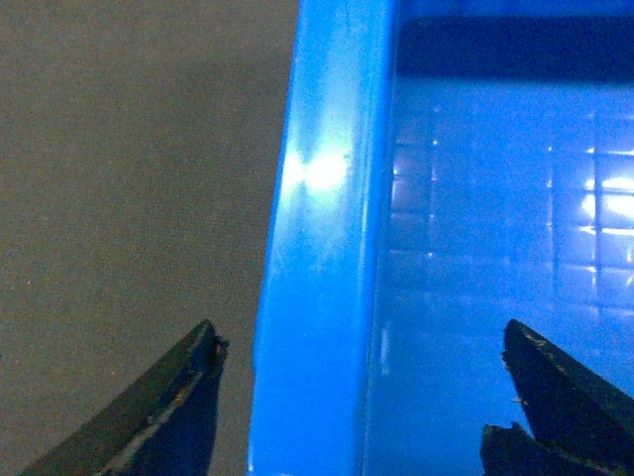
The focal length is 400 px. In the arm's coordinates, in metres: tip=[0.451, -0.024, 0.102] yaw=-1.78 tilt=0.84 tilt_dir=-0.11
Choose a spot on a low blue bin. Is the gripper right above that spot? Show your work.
Low blue bin: at (454, 192)
Going straight down, the gripper lands at: (361, 336)
Gap right in the image ≈ 0.050 m
Gap up in the image ≈ 0.085 m
Image right, in the arm's axes = (cos(yaw), sin(yaw)) = (cos(-1.78), sin(-1.78)) = (-0.208, -0.978)
Image up, in the arm's axes = (-sin(yaw), cos(yaw)) = (0.978, -0.208)
Move = gap right * image right + gap up * image up = 0.050 * (-0.208, -0.978) + 0.085 * (0.978, -0.208) = (0.073, -0.067) m
Goal = tip + move = (0.451, -0.024) + (0.073, -0.067) = (0.524, -0.091) m
Length of the move = sqrt(0.073^2 + (-0.067)^2) = 0.099 m
Lined up (within 0.02 m)? 0.099 >= 0.02, so no
